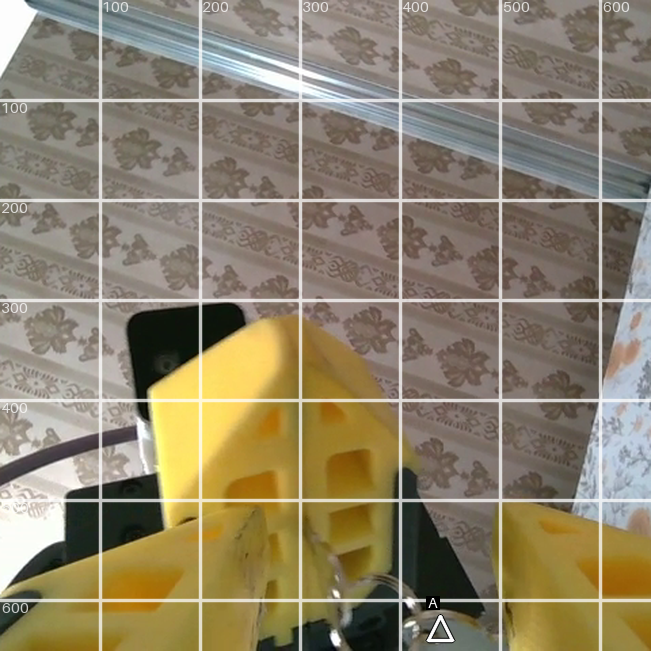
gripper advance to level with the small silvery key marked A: 19 millimetres
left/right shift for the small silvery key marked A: Right: 16 millimetres
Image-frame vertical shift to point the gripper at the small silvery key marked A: Down
